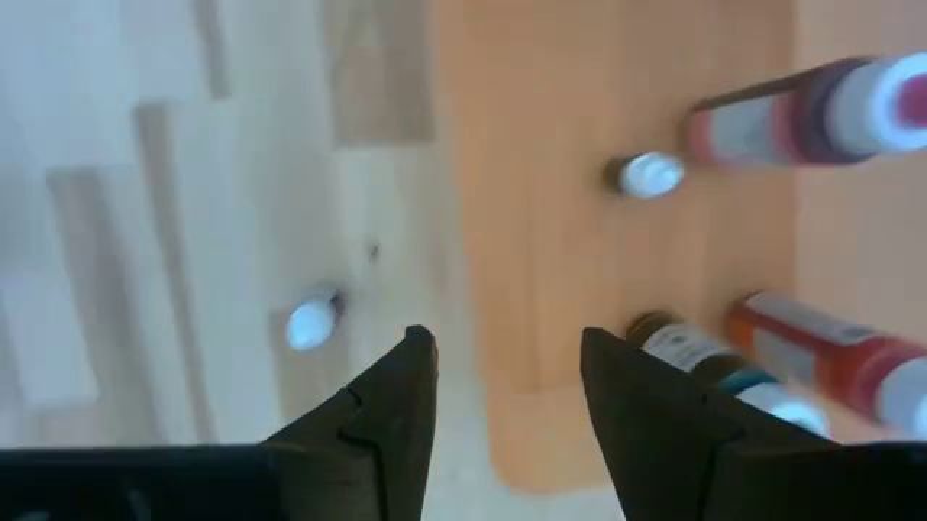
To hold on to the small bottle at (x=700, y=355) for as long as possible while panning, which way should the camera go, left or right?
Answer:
right
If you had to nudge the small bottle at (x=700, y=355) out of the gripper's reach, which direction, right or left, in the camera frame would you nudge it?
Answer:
right
